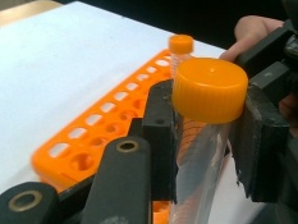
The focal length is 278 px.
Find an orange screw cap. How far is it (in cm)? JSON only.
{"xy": [209, 93], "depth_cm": 8.2}
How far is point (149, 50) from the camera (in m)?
0.479
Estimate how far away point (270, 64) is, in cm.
15.8
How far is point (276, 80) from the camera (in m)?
0.142
